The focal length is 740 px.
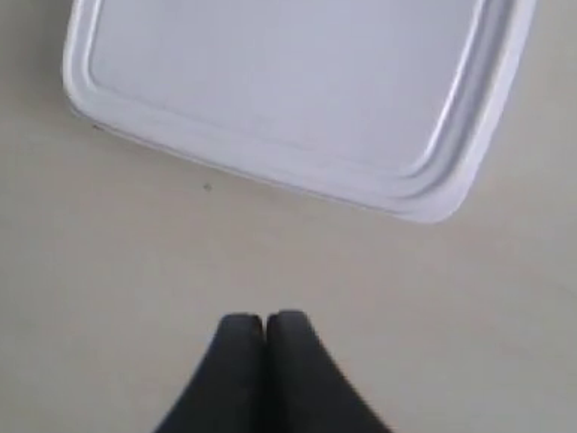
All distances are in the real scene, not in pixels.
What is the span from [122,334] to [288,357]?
0.31 metres

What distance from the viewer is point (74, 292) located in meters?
0.41

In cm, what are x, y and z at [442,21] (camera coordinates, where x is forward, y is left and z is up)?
(27.5, -5.8, 7.3)

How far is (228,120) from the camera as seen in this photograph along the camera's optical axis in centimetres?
30.6

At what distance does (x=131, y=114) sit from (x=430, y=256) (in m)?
0.15

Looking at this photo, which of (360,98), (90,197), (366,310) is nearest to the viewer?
(360,98)

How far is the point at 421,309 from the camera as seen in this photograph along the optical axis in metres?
0.33

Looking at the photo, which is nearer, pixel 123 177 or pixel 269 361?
pixel 269 361

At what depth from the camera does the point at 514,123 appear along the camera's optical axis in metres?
0.32

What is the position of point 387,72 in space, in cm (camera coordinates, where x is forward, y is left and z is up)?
(28.1, -3.8, 5.5)

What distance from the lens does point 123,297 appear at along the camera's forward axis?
0.39 metres

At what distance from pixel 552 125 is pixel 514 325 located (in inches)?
3.31

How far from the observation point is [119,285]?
1.293ft

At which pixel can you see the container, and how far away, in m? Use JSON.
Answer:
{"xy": [307, 18], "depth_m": 0.296}

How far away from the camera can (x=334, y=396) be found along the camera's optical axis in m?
0.09

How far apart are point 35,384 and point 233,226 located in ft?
0.50

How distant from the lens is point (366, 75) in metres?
0.28

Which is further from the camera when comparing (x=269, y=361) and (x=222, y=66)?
(x=222, y=66)
